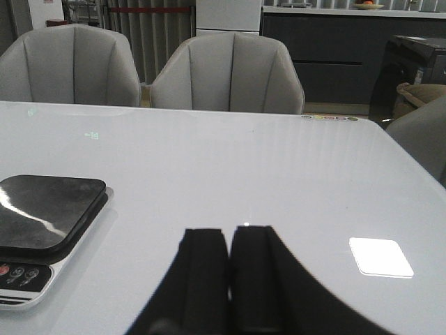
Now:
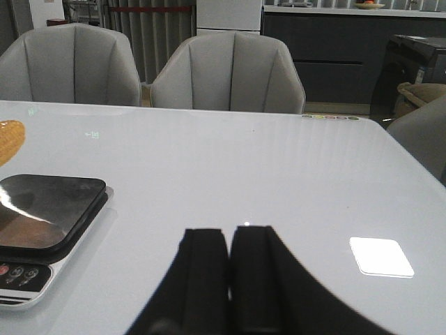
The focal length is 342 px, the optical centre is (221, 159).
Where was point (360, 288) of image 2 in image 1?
[360, 288]
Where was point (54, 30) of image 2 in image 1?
[53, 30]
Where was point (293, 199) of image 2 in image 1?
[293, 200]
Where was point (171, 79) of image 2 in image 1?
[170, 80]
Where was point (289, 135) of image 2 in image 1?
[289, 135]
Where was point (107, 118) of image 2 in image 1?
[107, 118]
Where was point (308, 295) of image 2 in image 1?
on the gripper
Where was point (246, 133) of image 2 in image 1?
[245, 134]
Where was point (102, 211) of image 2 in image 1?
[102, 212]
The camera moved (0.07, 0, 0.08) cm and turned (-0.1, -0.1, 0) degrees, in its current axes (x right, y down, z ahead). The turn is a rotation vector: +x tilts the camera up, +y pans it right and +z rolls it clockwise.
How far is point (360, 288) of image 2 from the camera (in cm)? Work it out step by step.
Match in image 1: (360, 288)
Lens distortion: small
With the camera's turn undone = (360, 288) rotated by (0.1, 0.1, 0) degrees = (361, 287)
Shift in x = 361 - 360 = 1 px, too small to triangulate
Depth by eye ≈ 35.0 cm
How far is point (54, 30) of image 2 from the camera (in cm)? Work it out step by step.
Match in image 1: (53, 30)
Lens distortion: small
With the camera's turn undone = (53, 30) rotated by (0.1, 0.1, 0) degrees = (54, 29)
Shift in y = 29 - 30 = -1 px, too small to triangulate
Depth by eye ≈ 116.3 cm
